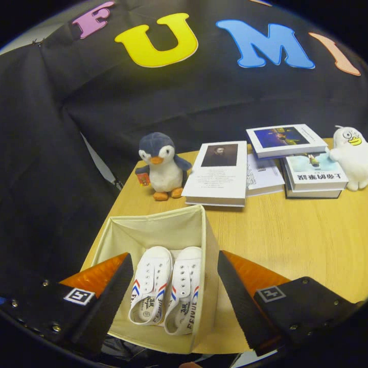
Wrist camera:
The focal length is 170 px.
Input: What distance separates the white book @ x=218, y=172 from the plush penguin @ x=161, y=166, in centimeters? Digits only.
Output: 16.7
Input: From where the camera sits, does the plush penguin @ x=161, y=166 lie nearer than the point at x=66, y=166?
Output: Yes.
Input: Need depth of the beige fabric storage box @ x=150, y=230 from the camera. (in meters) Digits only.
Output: 0.317
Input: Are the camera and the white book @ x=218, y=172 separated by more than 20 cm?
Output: Yes.
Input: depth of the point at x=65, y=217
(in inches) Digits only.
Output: 27.5
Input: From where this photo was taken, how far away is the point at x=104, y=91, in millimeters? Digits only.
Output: 640
